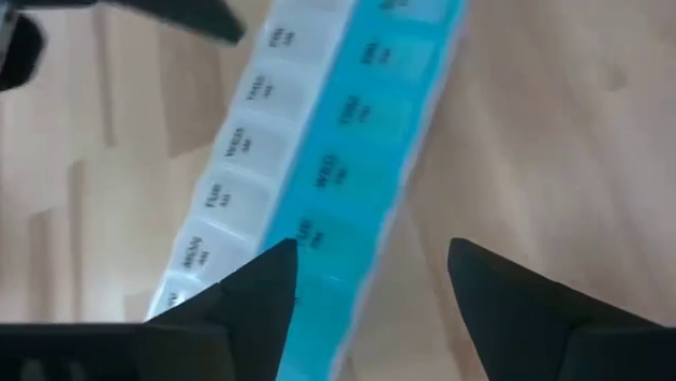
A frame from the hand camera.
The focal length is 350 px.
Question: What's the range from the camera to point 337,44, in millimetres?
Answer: Estimated at 145 millimetres.

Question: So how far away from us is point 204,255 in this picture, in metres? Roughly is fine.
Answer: That's 0.14 metres.

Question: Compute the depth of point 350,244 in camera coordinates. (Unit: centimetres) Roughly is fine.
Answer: Its depth is about 12 centimetres.

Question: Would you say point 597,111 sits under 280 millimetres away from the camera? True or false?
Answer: true

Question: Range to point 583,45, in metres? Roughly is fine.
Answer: Estimated at 0.14 metres.

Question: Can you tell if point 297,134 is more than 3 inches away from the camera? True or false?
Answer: true

